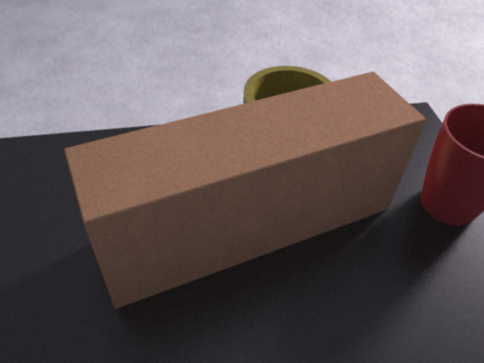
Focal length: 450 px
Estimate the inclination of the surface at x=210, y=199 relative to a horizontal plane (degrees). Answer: around 90 deg
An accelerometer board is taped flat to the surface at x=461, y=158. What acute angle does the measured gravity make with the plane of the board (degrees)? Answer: around 2 deg
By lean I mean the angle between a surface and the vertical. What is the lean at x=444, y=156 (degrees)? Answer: around 4 deg
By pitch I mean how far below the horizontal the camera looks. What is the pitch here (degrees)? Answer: around 47 deg
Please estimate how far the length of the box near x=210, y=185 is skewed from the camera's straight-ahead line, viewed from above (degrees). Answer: around 64 deg
